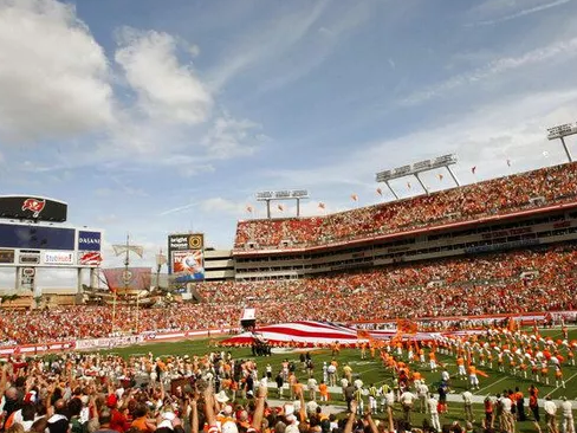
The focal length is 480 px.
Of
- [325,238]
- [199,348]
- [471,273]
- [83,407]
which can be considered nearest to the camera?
[83,407]

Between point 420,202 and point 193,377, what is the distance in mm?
56591

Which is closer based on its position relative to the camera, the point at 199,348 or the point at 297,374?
the point at 297,374

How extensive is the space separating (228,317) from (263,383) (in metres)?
52.9

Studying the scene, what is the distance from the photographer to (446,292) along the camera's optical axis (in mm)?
51218

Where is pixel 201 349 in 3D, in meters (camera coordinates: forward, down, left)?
(40.74, 10.90, 6.99)

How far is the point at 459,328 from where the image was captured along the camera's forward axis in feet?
128

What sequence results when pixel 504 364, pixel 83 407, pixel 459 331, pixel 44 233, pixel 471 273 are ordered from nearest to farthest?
pixel 83 407 → pixel 504 364 → pixel 459 331 → pixel 471 273 → pixel 44 233

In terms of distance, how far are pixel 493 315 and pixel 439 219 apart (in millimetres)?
22025

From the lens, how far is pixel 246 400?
21.0 m

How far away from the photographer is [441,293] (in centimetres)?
5136

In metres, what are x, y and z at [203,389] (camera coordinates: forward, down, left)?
(7.58, 2.63, 1.26)

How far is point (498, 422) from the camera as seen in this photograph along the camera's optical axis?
14.2 m

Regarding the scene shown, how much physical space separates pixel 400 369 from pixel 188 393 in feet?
35.6

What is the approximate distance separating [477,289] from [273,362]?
27550 mm

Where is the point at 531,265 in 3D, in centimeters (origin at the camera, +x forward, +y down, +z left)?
(4877, 520, -2569)

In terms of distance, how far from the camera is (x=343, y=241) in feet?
232

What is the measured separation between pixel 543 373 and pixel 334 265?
55.9 m

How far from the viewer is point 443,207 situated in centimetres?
6363

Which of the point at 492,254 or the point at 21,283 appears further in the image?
the point at 21,283

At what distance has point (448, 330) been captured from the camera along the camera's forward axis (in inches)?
1488

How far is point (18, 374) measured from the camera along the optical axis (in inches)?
777
